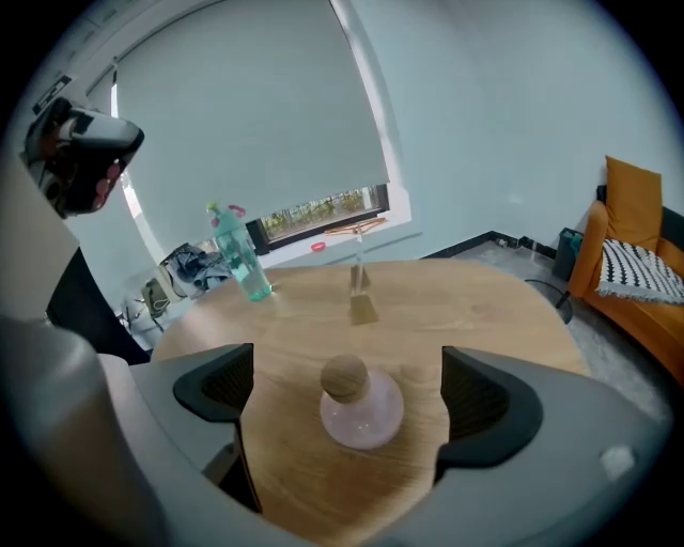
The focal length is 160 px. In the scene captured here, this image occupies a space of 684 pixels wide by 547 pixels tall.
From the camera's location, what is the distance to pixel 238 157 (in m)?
0.71

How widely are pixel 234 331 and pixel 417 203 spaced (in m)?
1.05

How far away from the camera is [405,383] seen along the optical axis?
0.15m

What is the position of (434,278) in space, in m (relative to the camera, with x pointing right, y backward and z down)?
(0.181, -0.294, 0.018)

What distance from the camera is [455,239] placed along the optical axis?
109.2 centimetres

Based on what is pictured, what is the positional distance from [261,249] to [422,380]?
1.12 meters

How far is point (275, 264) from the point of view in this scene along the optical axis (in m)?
0.83

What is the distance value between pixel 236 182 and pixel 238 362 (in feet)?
3.44

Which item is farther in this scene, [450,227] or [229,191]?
[450,227]

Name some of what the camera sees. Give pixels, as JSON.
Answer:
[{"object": "container", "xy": [361, 407]}]

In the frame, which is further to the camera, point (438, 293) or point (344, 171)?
point (344, 171)

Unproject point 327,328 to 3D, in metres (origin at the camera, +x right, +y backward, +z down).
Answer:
(-0.026, -0.256, 0.098)

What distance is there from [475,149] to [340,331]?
1.46 m

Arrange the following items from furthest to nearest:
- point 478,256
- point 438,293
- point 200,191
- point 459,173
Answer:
1. point 478,256
2. point 459,173
3. point 200,191
4. point 438,293

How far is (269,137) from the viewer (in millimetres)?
703

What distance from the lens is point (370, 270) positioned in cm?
38.5

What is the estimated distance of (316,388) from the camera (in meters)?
0.17

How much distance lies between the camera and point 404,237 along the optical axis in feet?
3.17
